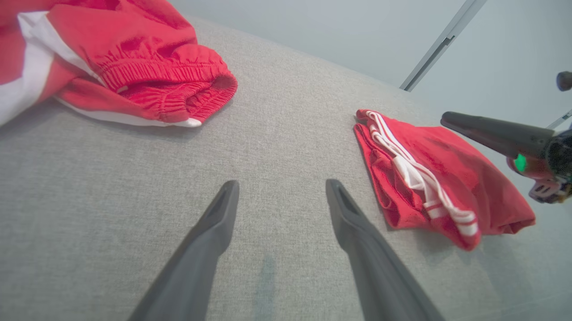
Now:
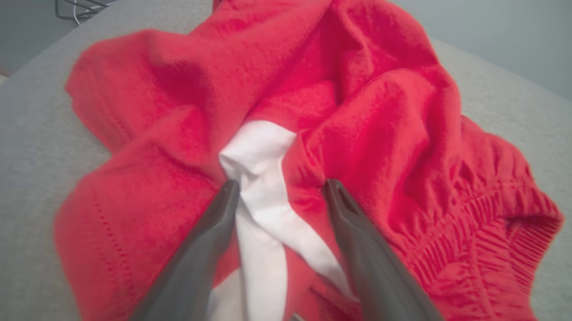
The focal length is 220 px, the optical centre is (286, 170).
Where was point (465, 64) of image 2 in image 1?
[253, 47]
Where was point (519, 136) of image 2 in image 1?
[269, 75]
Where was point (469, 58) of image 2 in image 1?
[259, 46]
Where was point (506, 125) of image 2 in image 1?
[263, 70]
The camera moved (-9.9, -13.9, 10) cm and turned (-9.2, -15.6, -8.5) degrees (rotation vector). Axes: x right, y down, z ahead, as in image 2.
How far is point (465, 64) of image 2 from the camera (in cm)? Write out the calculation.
Match in image 1: (253, 47)
Lens distortion: too large to triangulate
Depth ≈ 19.6 cm
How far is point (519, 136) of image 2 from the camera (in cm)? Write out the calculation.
Match in image 1: (269, 75)
Lens distortion: too large to triangulate
Depth ≈ 15.4 cm
